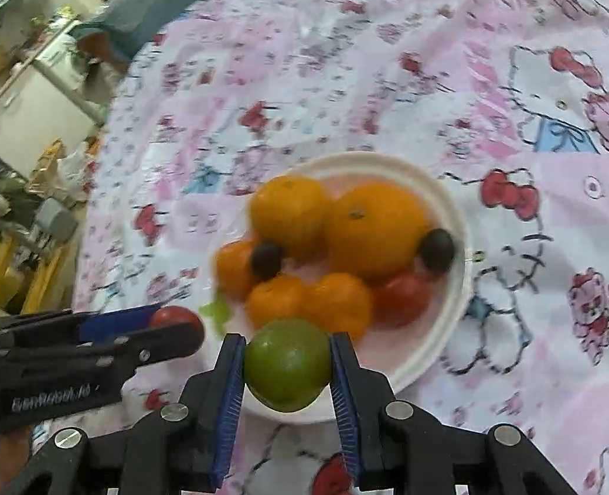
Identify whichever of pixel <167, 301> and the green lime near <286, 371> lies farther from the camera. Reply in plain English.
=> I'd go with pixel <167, 301>.
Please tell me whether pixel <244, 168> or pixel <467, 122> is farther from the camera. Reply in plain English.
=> That would be pixel <244, 168>.
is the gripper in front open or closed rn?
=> It's closed around a round green fruit.
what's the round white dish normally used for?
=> Holding or serving food.
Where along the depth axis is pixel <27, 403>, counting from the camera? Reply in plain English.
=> Pixel <27, 403> sits about 9.2 cm away.
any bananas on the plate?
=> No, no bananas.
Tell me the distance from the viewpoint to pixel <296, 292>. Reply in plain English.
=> That's 22.3 cm.
